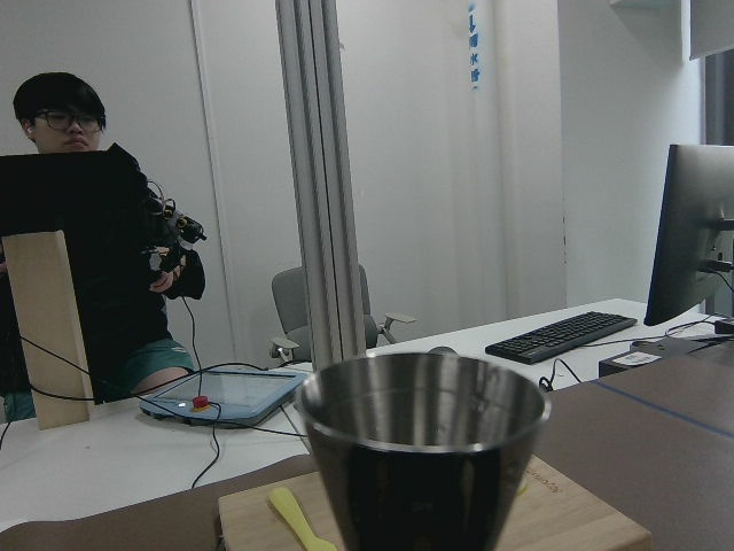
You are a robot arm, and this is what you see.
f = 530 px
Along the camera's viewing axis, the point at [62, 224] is 107 cm out.
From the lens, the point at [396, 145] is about 277 cm away.
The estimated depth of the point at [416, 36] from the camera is 274 cm.
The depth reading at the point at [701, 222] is 101 cm.
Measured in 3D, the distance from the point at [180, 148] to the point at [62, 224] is 136 cm.
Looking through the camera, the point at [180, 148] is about 234 cm away.
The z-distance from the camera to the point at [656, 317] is 96 cm.
